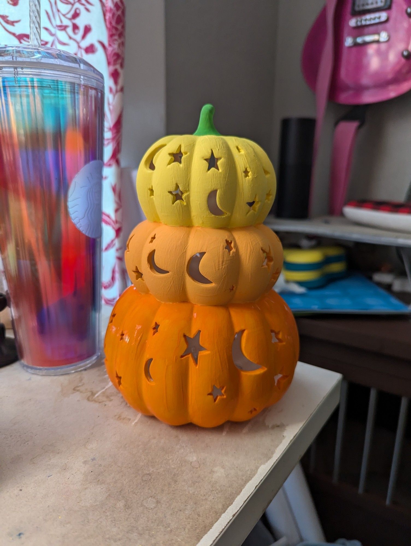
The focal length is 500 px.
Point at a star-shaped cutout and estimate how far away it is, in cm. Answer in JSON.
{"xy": [193, 346], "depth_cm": 29.9}
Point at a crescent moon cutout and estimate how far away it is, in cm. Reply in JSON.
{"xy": [241, 356], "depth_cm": 31.3}
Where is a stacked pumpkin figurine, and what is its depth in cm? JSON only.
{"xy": [203, 285], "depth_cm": 29.1}
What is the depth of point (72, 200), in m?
0.349
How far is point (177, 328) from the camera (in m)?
0.293
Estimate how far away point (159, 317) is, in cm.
30.0
